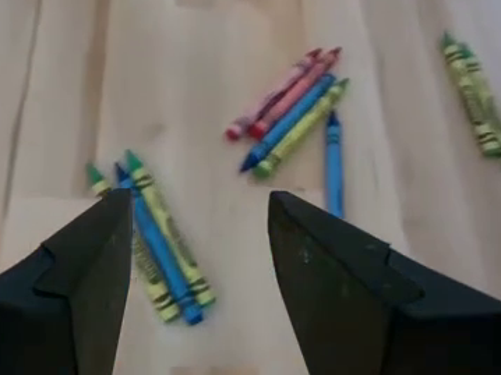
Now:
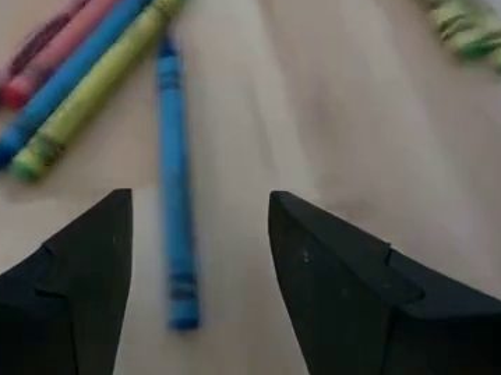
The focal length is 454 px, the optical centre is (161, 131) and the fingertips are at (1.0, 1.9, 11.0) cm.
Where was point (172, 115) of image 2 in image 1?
[335, 158]
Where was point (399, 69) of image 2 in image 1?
[452, 155]
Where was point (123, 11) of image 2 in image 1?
[312, 94]
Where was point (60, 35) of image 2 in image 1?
[280, 102]
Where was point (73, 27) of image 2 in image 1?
[287, 98]
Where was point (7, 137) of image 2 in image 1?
[255, 152]
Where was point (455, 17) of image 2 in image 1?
[488, 132]
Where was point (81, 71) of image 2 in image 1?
[291, 124]
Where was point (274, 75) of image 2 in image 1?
[385, 145]
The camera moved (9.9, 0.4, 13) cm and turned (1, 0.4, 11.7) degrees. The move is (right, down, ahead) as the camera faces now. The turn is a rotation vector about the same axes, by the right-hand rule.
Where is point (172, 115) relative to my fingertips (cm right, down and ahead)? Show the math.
Same point in image 1: (335, 158)
Lens distortion: small
Without the rotation = (335, 158) rotated by (-1, -0.4, -11.7) degrees = (334, 130)
Disparity in x = 334 - 172 = 162 px
Pixels from centre = 334 - 161 = 173 px
Depth = (focal length · move right - pixels from centre · move ahead) / disparity = (454 · 9.9 - 173 · 13) / 162 = (4494.6 - 2249) / 162 = 2245.6 / 162 = 13.9 cm
Right of the camera = (x - centre x) · depth / focal length = (172 - 161) · 13.9 / 454 = 0.3 cm
Down from the camera = (y - centre y) · depth / focal length = (115 - 131) · 13.9 / 454 = -0.5 cm
From the fingertips = (right, down, depth) - fingertips = (0.3, -0.5, 13.9) - (1.0, 1.9, 11.0) = (-0.7, -2.4, 2.9) cm
Between the fingers? no
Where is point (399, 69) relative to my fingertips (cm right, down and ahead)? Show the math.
Same point in image 1: (452, 155)
Lens distortion: small
Without the rotation = (452, 155) rotated by (-1, -0.4, -11.7) degrees = (447, 104)
Disparity in x = 447 - 399 = 48 px
Pixels from centre = 447 - 161 = 286 px
Depth = (focal length · move right - pixels from centre · move ahead) / disparity = (454 · 9.9 - 286 · 13) / 48 = (4494.6 - 3718) / 48 = 776.6 / 48 = 16.2 cm
Right of the camera = (x - centre x) · depth / focal length = (399 - 161) · 16.2 / 454 = 8.5 cm
Down from the camera = (y - centre y) · depth / focal length = (69 - 131) · 16.2 / 454 = -2.2 cm
From the fingertips = (right, down, depth) - fingertips = (8.5, -2.2, 16.2) - (1.0, 1.9, 11.0) = (7.5, -4.1, 5.2) cm
Between the fingers? no
